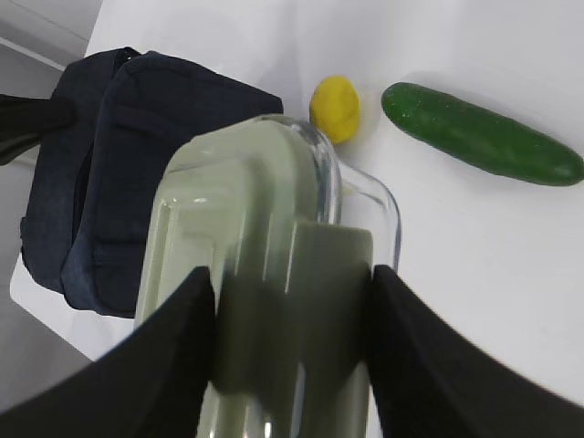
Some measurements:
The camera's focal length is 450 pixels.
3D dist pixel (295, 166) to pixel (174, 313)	4 centimetres
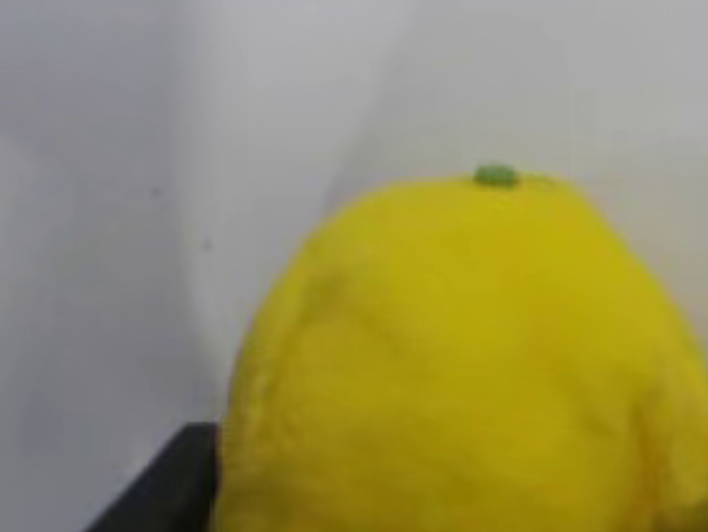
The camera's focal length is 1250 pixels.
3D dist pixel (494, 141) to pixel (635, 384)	4 centimetres
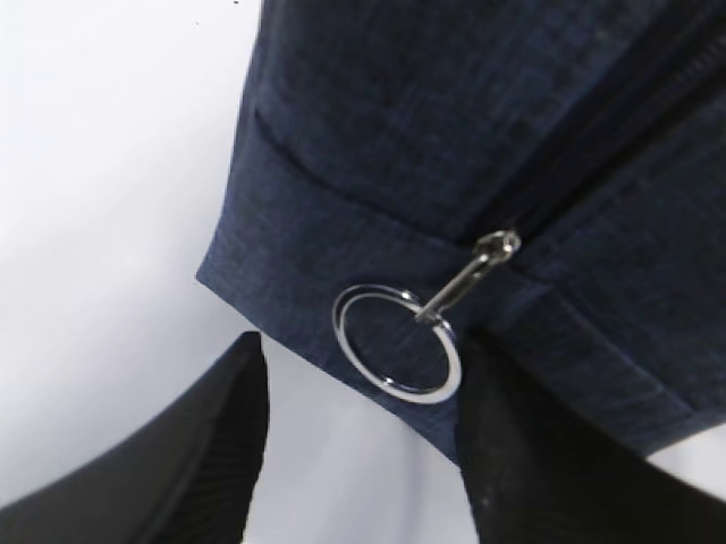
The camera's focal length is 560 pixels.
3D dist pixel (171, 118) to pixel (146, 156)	2 centimetres
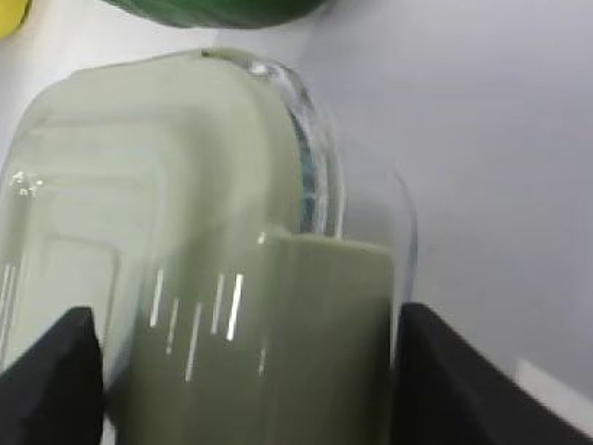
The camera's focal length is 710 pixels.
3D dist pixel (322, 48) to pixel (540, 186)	7 centimetres
